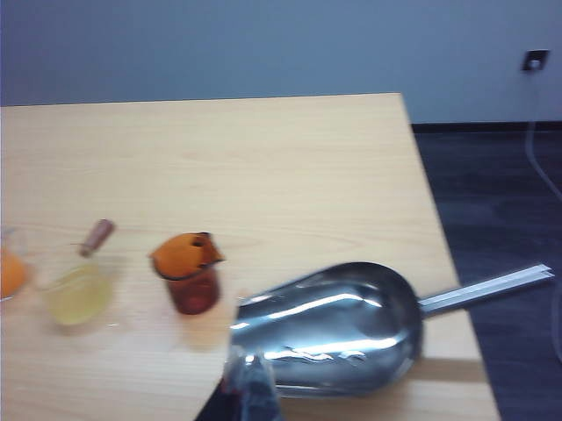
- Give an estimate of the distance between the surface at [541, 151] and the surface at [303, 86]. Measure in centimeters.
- 113.7 cm
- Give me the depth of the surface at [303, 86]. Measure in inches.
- 72.0 in
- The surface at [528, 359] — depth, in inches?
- 44.1 in
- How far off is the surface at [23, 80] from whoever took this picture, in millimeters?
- 1853 mm
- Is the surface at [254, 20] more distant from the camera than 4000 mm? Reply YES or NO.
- NO
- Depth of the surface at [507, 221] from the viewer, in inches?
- 60.2 in
